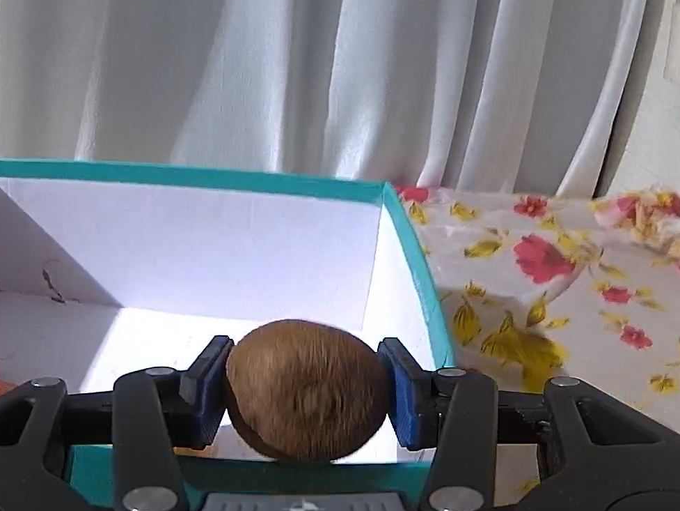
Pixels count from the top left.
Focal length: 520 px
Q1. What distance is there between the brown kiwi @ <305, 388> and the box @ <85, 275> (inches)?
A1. approx. 11 in

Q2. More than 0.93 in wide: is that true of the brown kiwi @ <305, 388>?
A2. yes

